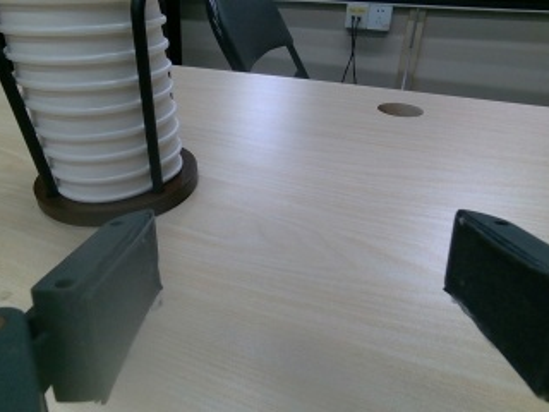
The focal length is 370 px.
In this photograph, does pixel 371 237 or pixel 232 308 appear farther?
pixel 371 237

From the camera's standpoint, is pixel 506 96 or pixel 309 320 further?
pixel 506 96

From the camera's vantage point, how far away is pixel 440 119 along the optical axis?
39.1cm

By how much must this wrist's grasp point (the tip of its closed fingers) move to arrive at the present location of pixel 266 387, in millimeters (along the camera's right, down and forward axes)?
(-10, 61, 26)

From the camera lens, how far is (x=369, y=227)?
226 mm

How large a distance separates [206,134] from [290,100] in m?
0.135

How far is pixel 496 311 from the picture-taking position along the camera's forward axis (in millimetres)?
82

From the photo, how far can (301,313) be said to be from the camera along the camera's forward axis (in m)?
0.169

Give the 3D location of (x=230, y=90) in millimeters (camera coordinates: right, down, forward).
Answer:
(-55, -147, 471)

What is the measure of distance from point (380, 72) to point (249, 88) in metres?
1.195

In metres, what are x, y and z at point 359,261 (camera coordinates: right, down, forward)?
(0.045, 0.030, 0.199)

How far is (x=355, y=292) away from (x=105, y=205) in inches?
5.96

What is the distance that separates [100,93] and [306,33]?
1503 millimetres

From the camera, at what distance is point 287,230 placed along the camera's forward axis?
22.1 centimetres

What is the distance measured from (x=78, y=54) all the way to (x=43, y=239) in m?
0.104

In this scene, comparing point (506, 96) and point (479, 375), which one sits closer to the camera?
point (479, 375)

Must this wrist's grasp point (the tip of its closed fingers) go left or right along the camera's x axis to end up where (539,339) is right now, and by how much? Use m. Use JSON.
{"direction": "right", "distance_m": 0.042}

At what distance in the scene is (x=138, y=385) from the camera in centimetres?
13.8

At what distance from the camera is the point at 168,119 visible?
22.7 centimetres

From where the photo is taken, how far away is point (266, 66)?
1.667 m

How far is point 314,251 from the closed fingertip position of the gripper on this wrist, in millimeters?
96

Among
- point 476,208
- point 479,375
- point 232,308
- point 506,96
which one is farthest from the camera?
point 506,96

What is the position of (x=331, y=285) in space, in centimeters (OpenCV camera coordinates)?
(2.8, 3.9, 18.4)

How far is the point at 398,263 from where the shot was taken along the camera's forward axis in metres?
0.198

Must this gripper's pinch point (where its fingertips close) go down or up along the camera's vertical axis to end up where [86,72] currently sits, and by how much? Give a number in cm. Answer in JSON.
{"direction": "up", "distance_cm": 7.3}

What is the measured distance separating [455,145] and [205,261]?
255 mm

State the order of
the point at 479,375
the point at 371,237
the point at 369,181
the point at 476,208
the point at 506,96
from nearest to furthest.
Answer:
1. the point at 479,375
2. the point at 371,237
3. the point at 476,208
4. the point at 369,181
5. the point at 506,96
